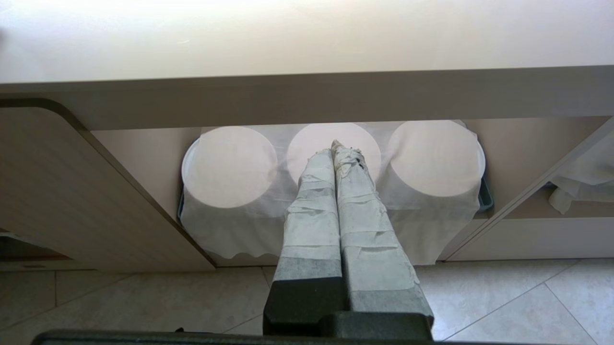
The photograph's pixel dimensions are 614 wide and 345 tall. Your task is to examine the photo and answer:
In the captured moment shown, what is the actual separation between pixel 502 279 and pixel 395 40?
1067 millimetres

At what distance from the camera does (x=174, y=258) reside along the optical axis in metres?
0.95

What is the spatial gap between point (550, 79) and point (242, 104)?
1.265 feet

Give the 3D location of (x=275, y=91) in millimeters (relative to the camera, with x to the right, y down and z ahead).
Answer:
(-38, -101, 373)

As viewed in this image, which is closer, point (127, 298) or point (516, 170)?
point (516, 170)

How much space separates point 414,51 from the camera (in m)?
0.36

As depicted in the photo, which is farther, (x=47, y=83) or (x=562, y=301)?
(x=562, y=301)

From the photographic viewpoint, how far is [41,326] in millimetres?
1031

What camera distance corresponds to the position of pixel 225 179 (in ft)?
2.50

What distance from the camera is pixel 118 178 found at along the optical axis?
54.4cm

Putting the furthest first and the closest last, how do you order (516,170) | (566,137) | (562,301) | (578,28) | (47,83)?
(562,301), (516,170), (566,137), (578,28), (47,83)

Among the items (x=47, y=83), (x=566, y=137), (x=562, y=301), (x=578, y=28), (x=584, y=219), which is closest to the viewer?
(x=47, y=83)

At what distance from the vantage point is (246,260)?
103.1 cm

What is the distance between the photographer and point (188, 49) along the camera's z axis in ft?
1.24

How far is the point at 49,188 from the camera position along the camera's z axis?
22.18 inches

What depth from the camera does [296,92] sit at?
376mm

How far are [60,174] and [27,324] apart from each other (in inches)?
35.44

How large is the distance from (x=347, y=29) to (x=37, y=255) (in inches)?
51.54

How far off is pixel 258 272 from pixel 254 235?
35.8 centimetres

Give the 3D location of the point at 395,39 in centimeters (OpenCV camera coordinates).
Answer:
(11.1, -16.8, 37.9)

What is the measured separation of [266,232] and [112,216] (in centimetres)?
35.3

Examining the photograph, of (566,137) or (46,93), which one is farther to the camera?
(566,137)

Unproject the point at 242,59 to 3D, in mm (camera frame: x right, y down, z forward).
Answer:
(-77, -137, 364)
